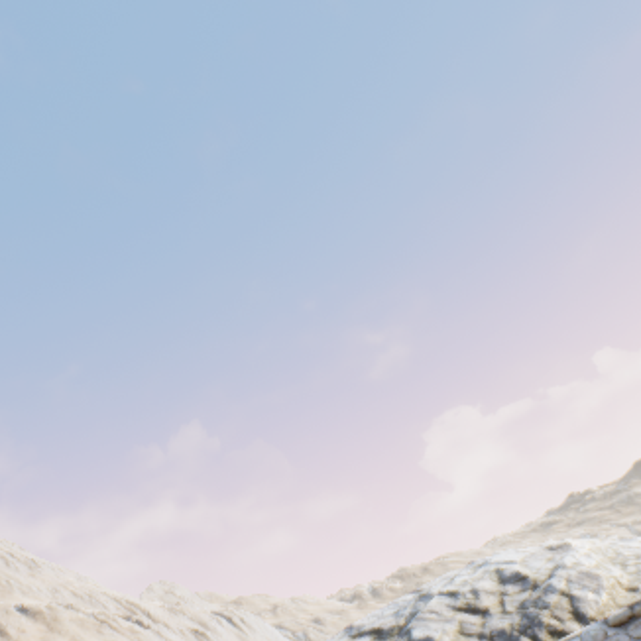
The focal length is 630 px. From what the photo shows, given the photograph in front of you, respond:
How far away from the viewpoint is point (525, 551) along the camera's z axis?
79.1ft

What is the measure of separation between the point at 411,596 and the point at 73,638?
36.9 metres

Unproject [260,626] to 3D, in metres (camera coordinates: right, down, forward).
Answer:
(-8.08, 38.03, 78.10)

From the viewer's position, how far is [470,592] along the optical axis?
19513mm

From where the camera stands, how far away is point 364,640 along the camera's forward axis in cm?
2029

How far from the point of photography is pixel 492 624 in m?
17.2

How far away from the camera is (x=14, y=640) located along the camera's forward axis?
4692 cm

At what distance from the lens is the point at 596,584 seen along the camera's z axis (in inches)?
675

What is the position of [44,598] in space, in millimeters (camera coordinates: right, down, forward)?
(-29481, 29534, 63881)

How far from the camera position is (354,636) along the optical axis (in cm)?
2119

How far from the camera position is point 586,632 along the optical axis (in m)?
9.37

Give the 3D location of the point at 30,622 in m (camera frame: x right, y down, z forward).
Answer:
(-24.66, 25.53, 50.85)

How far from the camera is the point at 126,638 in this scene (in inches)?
2006
